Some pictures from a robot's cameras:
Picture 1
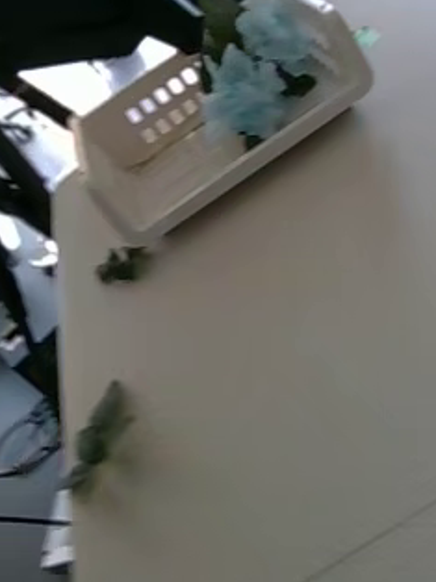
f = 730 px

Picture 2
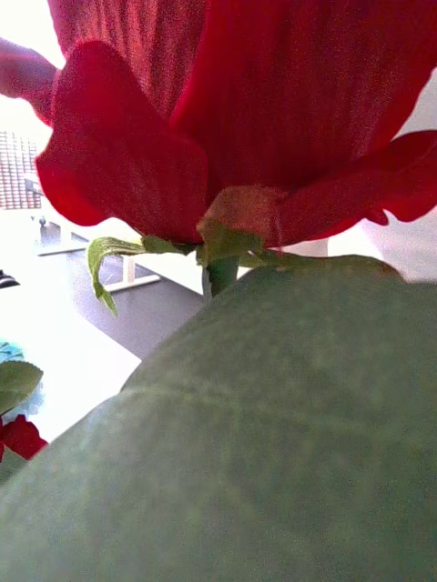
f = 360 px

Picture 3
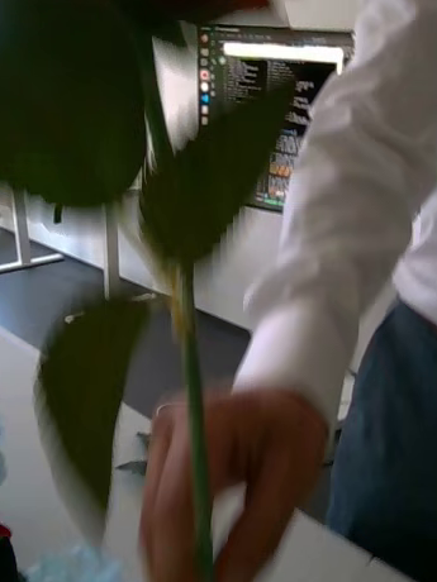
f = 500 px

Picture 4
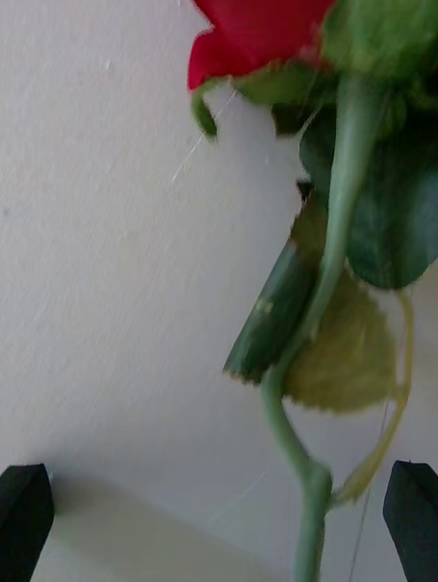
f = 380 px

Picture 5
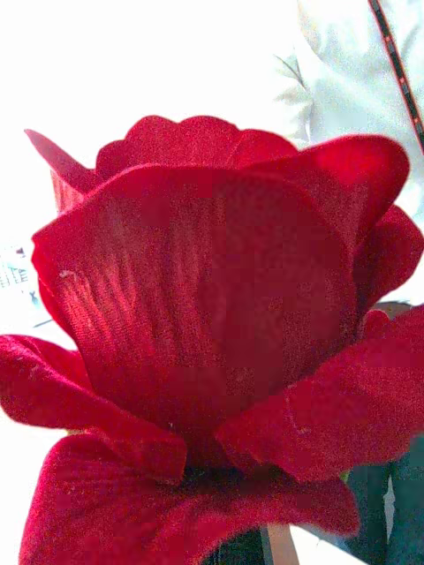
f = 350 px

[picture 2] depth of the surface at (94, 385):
64.6 cm
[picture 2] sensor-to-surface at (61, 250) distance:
354.8 cm
